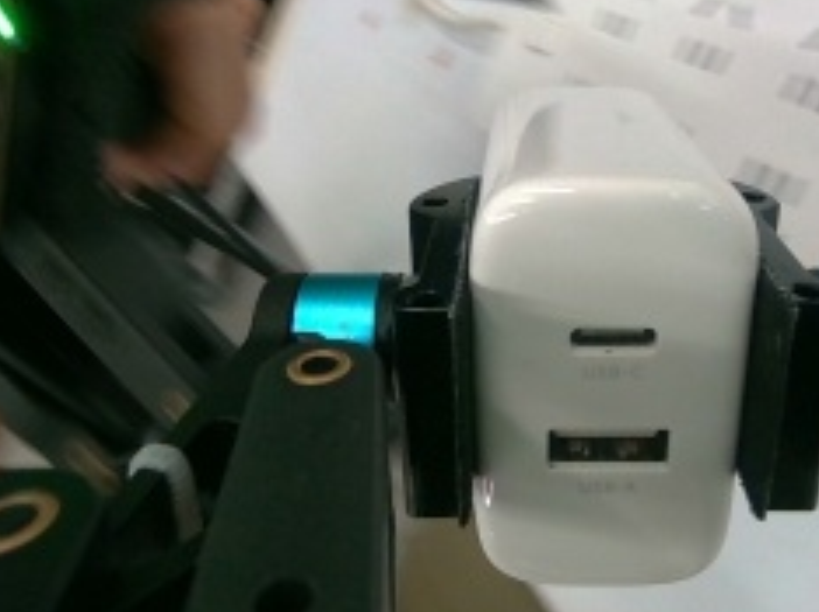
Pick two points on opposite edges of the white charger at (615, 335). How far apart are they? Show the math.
Physical span ≈ 2.9 cm
Endpoints: (477, 335), (747, 335)
Span in pixels = 747 - 477 = 270 px
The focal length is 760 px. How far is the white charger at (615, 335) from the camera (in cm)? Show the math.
Depth = focal length × physical span / span in pixels = 760 × 2.9 / 270 = 8.2 cm
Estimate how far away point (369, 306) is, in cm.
8.5
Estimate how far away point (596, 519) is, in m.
0.089
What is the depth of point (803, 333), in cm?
7.6
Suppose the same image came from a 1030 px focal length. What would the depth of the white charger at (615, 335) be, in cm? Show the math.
Depth = focal length × physical span / span in pixels = 1030 × 2.9 / 270 = 11.1 cm
